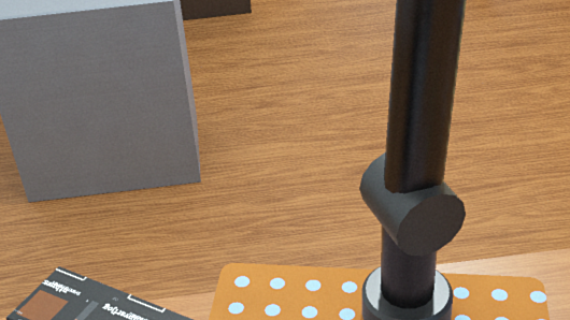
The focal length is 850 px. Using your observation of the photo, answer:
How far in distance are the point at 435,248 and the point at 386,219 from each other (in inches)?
2.12

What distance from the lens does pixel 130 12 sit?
174.7 cm

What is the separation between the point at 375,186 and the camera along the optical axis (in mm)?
748

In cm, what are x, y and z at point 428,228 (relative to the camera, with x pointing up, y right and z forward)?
(-5.9, 12.3, 72.9)

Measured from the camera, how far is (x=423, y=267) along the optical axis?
2.539 ft

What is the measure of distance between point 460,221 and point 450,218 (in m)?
0.014

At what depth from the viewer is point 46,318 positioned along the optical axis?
0.560 metres

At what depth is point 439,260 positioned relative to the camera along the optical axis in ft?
5.838

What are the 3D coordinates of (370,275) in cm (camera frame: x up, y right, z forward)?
(-11.5, 8.5, 84.2)

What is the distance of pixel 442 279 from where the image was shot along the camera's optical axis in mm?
832

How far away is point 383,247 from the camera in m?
0.781

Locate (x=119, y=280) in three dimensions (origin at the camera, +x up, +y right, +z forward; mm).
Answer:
(-257, -350, 1783)

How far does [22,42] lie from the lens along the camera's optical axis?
175.7 centimetres

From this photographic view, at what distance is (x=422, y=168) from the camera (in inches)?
27.64
